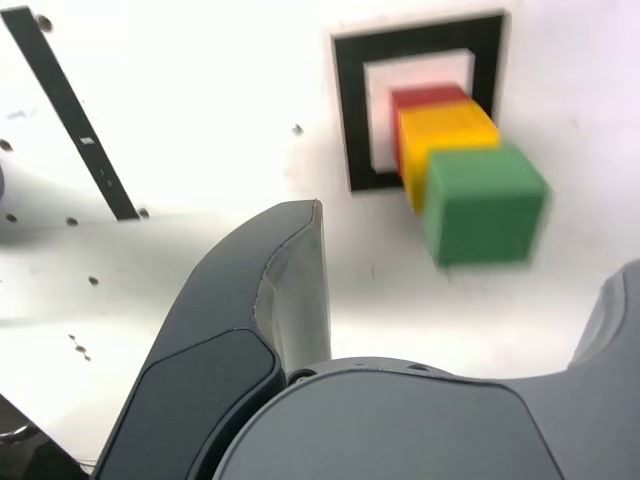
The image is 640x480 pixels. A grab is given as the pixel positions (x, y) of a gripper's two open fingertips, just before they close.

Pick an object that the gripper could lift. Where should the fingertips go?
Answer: [[381, 209], [567, 141]]

